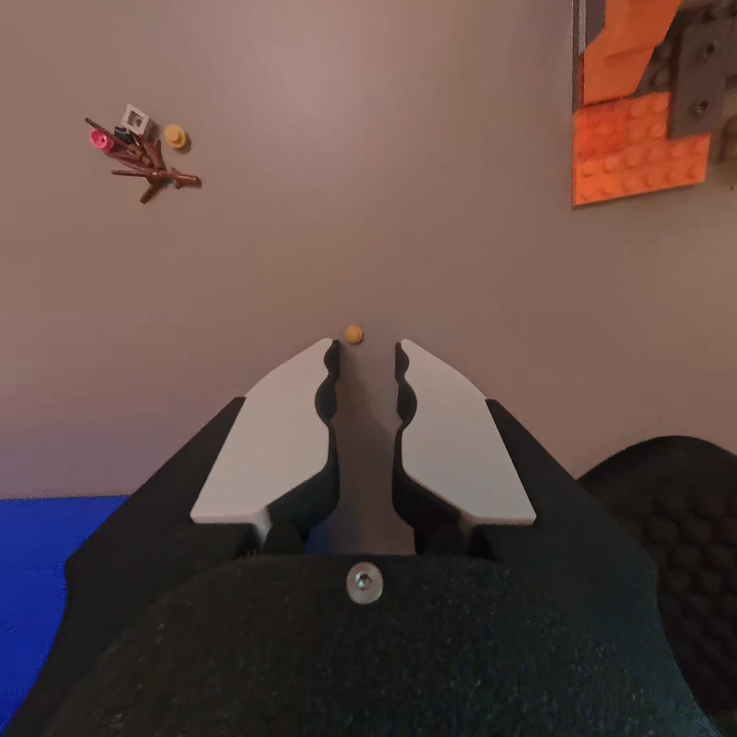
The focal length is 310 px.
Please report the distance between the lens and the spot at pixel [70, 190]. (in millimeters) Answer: 130 millimeters
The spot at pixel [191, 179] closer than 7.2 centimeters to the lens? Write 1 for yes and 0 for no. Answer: 0
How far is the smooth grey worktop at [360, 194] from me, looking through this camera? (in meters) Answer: 0.129 meters
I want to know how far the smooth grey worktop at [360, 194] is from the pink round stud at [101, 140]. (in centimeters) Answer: 10.2 centimeters
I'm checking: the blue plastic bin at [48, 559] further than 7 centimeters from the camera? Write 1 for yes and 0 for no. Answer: 1
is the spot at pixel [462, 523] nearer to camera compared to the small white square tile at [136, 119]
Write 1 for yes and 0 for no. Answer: 1
